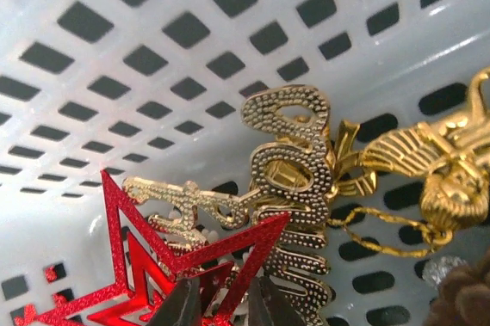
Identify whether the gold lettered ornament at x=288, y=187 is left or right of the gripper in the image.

Right, that's it.

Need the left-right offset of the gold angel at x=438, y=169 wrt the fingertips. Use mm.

About 47 mm to the right, I think.

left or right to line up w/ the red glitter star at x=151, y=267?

Should be left.

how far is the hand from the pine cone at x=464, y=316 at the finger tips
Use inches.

Approximately 2 in.

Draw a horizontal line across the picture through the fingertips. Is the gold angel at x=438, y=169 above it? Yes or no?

Yes.

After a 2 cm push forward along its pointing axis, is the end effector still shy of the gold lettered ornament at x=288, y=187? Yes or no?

no

